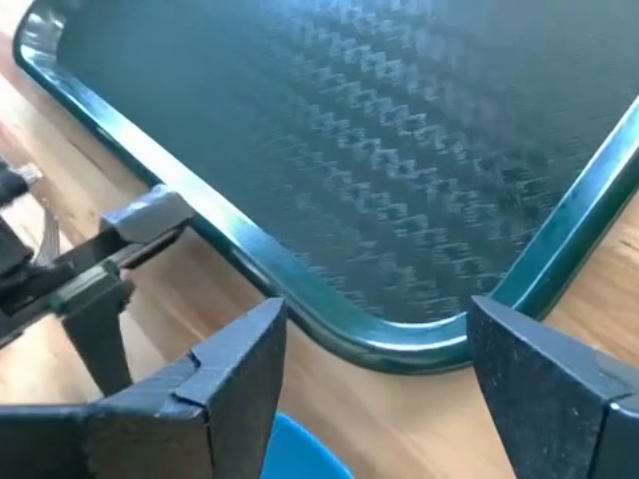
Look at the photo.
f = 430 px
Which is nearest the camera out of the surface at column 51, row 20 and the surface at column 421, row 92? Reply in plain English.
Between the surface at column 51, row 20 and the surface at column 421, row 92, the lens is nearest to the surface at column 421, row 92.
camera to the surface at column 124, row 181 distance pls
[cm] Round it. Reply in plain English.
Relative to the camera, the surface at column 124, row 181 sits at a depth of 28 cm.
Which is nearer to the camera, would you say: the surface at column 410, row 173 or the surface at column 23, row 92? Reply in plain English.
Depth-wise, of the surface at column 410, row 173 and the surface at column 23, row 92, the nearer is the surface at column 410, row 173.
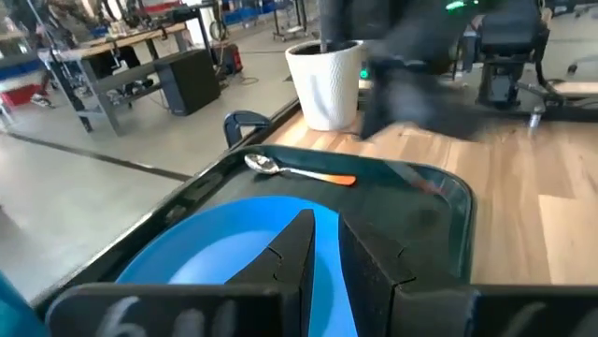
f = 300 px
Which is nearest the camera out of the surface at column 117, row 142 and the surface at column 308, row 269? Reply in plain English.
Between the surface at column 117, row 142 and the surface at column 308, row 269, the lens is nearest to the surface at column 308, row 269.
camera to the surface at column 119, row 220 distance pls
[cm] Round it. Reply in plain English.
Relative to the camera, the surface at column 119, row 220 sits at a depth of 195 cm.
Which is nearer to the camera, would you say: the surface at column 28, row 67 or the surface at column 169, row 44? Reply in plain English.
Depth-wise, of the surface at column 28, row 67 and the surface at column 169, row 44, the nearer is the surface at column 169, row 44.
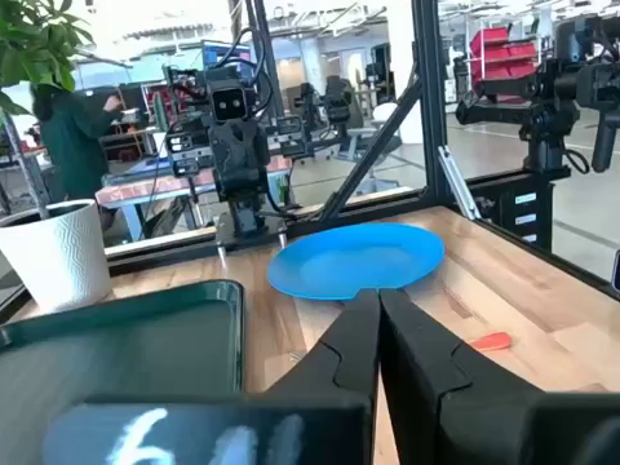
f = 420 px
Which is nearest the camera out of the surface at column 20, row 189 and the surface at column 483, row 389? Reply in plain English.
Between the surface at column 20, row 189 and the surface at column 483, row 389, the lens is nearest to the surface at column 483, row 389.
camera to the surface at column 91, row 288 distance pls
[cm] Round it. Reply in plain English.
Relative to the camera, the surface at column 91, row 288 sits at a depth of 64 cm.
Which is nearer to the camera, would you say: the surface at column 230, row 390 or the surface at column 122, row 25? Reply in plain English.
Depth-wise, of the surface at column 230, row 390 and the surface at column 122, row 25, the nearer is the surface at column 230, row 390.
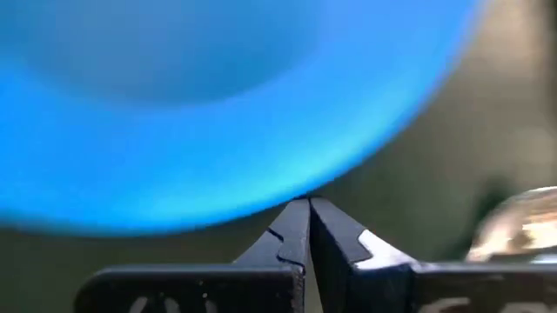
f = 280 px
Which is nearest the camera out of the surface at column 406, row 213 and the surface at column 38, row 200? Reply in plain English.
Between the surface at column 406, row 213 and the surface at column 38, row 200, the lens is nearest to the surface at column 38, row 200.
camera to the surface at column 476, row 175 distance pls
[cm] Round it. Reply in plain English.
Relative to the camera, the surface at column 476, row 175 sits at a depth of 14 cm.
Which is nearer to the camera, would you say: the surface at column 348, row 270 or the surface at column 152, row 78? Reply in plain English.
Depth-wise, of the surface at column 348, row 270 and the surface at column 152, row 78, the nearer is the surface at column 348, row 270.
